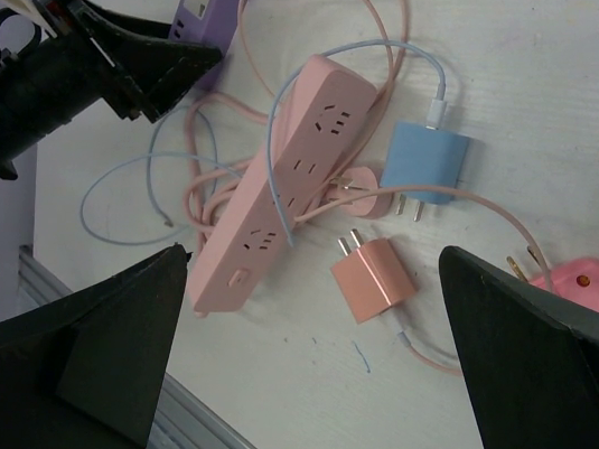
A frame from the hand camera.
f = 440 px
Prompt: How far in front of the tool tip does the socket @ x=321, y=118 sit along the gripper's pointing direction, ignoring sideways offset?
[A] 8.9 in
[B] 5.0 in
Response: B

